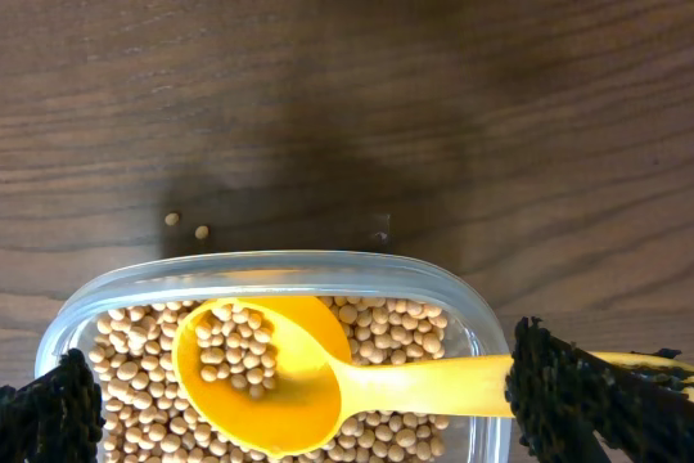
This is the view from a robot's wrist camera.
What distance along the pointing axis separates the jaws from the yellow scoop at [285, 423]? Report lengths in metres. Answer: Looks like 0.046 m.
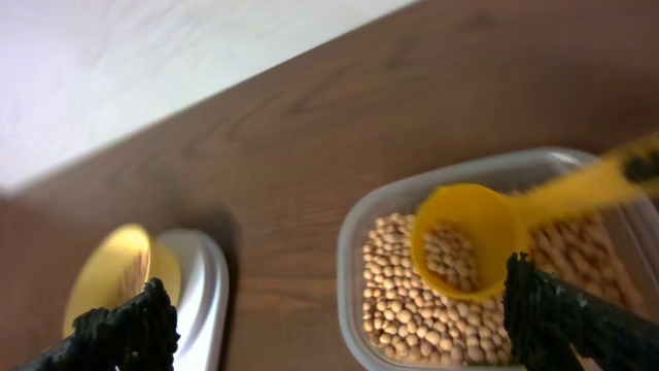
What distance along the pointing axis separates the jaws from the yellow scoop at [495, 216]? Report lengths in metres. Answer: Looks like 0.093 m.
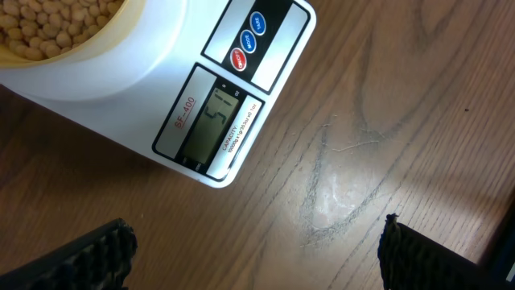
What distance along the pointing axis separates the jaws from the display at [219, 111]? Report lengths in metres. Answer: Looks like 0.106 m.
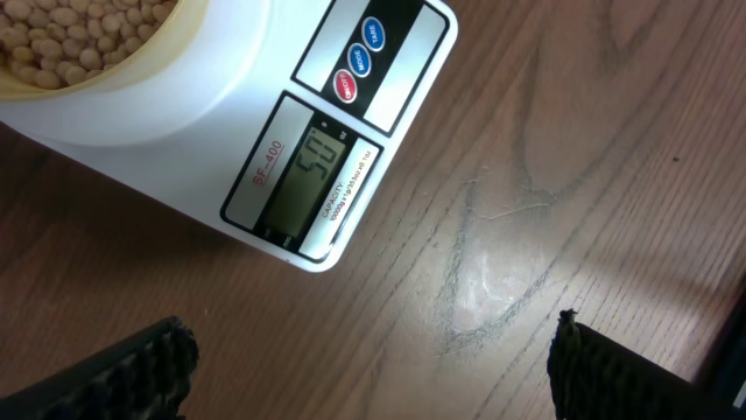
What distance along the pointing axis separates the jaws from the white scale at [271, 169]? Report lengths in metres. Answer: Looks like 0.099 m.
